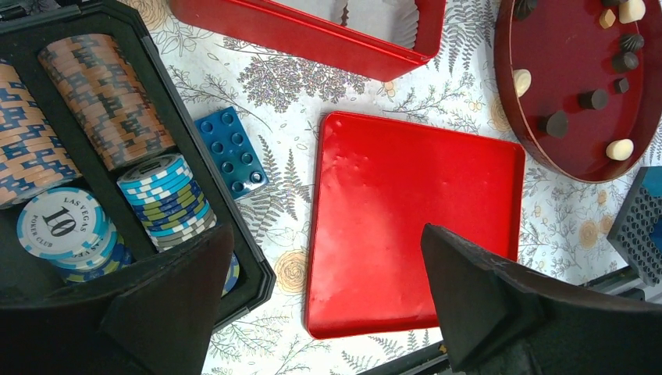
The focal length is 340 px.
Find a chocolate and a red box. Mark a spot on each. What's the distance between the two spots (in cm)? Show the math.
Chocolate: at (553, 125), depth ~ 38.2 cm
Red box: at (256, 21), depth ~ 23.4 cm
Offset across the image ~ 31.0 cm
Depth offset = 38.2 - 23.4 = 14.8 cm
Straight-line distance = sqrt(offset across the image**2 + depth offset**2) = sqrt(31.0**2 + 14.8**2) = 34.4 cm
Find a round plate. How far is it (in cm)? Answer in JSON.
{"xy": [557, 44], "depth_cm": 40.5}
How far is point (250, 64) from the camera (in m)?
0.271
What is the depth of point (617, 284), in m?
0.469
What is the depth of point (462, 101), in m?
0.356
